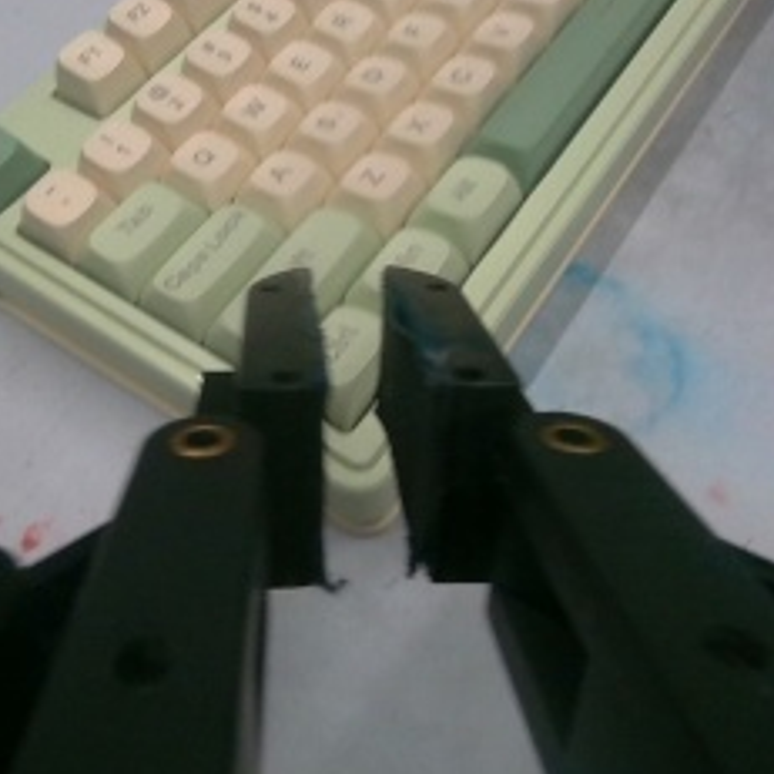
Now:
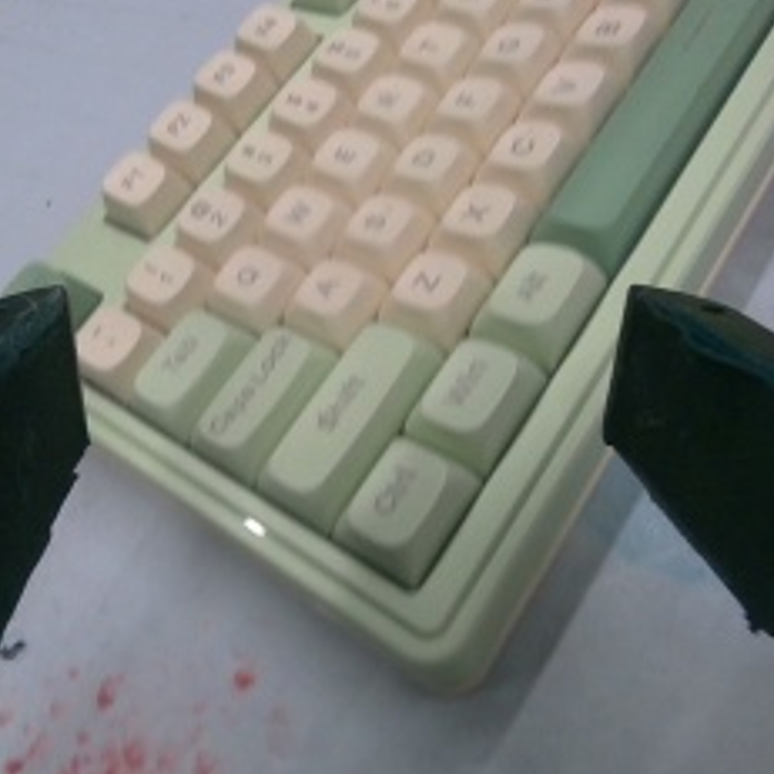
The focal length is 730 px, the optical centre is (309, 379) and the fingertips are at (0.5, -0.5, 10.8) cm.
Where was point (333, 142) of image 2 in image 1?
[289, 50]
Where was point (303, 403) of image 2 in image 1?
[255, 269]
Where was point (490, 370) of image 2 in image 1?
[426, 253]
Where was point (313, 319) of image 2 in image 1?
[267, 199]
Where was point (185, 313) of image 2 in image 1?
[141, 183]
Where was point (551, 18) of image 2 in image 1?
out of view
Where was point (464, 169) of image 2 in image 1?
[408, 89]
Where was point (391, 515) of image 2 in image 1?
[334, 364]
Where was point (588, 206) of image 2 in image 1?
[513, 131]
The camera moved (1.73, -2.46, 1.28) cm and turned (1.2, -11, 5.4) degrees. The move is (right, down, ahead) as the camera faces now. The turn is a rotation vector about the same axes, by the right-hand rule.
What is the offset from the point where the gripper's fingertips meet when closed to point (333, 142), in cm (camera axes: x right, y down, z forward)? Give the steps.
Match in image 1: (289, 50)
Lens distortion: small
With the camera's turn undone = (289, 50) rotated by (-1.2, 11, -5.4) degrees = (399, 62)
Disparity in y = 62 - 142 = -80 px
Pixels from centre = 62 - 379 = -317 px
Depth = (focal length * move down - pixels from centre * move ahead) / disparity = (730 * (-2.46) - (-317) * 1.28) / (-80) = (-1795.8 - (-405.76)) / (-80) = -1390.04 / (-80) = 17.4 cm
Right of the camera = (x - centre x) * depth / focal length = (333 - 309) * 17.4 / 730 = 0.6 cm
Down from the camera = (y - centre y) * depth / focal length = (142 - 379) * 17.4 / 730 = -5.6 cm
From the fingertips = (right, down, depth) - fingertips = (0.6, -5.6, 17.4) - (0.5, -0.5, 10.8) = (0.1, -5.1, 6.6) cm
Between the fingers? no
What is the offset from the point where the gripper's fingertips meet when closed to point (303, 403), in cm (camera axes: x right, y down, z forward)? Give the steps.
Match in image 1: (255, 269)
Lens distortion: small
With the camera's turn undone = (255, 269) rotated by (-1.2, 11, -5.4) degrees = (386, 283)
Disparity in y = 283 - 403 = -120 px
Pixels from centre = 283 - 379 = -96 px
Depth = (focal length * move down - pixels from centre * move ahead) / disparity = (730 * (-2.46) - (-96) * 1.28) / (-120) = (-1795.8 - (-122.88)) / (-120) = -1672.92 / (-120) = 13.9 cm
Right of the camera = (x - centre x) * depth / focal length = (303 - 309) * 13.9 / 730 = -0.1 cm
Down from the camera = (y - centre y) * depth / focal length = (403 - 379) * 13.9 / 730 = 0.5 cm
From the fingertips = (right, down, depth) - fingertips = (-0.1, 0.5, 13.9) - (0.5, -0.5, 10.8) = (-0.6, 1.0, 3.1) cm
Between the fingers? no
